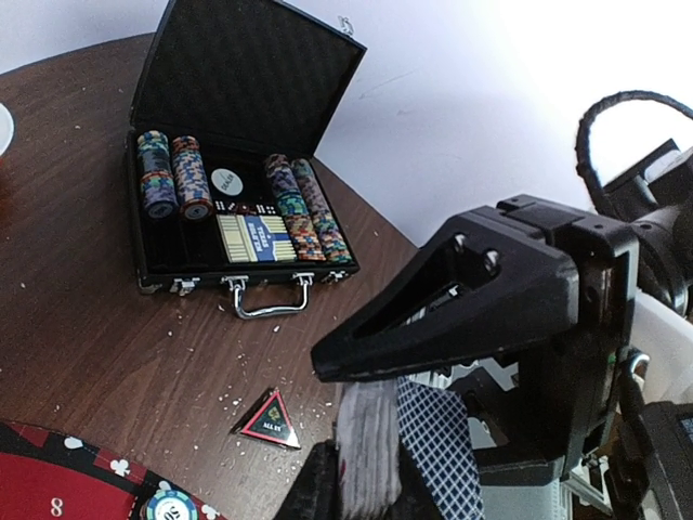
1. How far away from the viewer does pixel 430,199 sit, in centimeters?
71.5 cm.
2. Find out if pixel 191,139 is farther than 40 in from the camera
Nope.
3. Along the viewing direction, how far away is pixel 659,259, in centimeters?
11.1 cm.
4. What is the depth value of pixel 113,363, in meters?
0.259 m.
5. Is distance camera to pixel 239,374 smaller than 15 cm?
Nope.
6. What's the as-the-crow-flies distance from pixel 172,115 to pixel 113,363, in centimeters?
30.1 cm.
